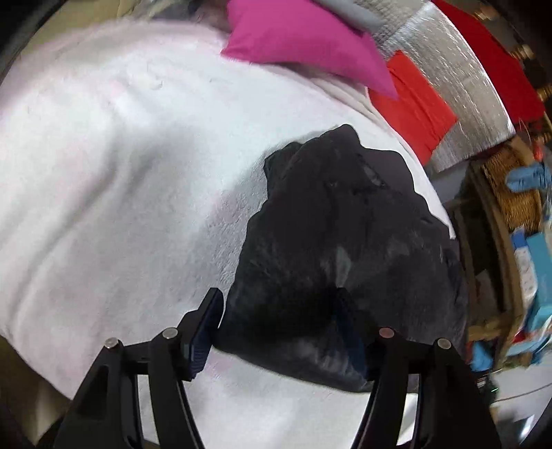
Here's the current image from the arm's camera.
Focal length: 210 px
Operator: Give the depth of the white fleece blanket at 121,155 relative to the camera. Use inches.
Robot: 4.9
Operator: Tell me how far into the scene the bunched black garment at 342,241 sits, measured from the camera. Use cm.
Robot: 13.4
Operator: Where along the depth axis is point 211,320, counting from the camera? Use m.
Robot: 0.093
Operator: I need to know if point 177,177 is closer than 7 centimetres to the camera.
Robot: nope
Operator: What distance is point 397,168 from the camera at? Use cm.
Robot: 26.4
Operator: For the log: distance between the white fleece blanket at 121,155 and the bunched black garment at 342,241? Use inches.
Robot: 7.0
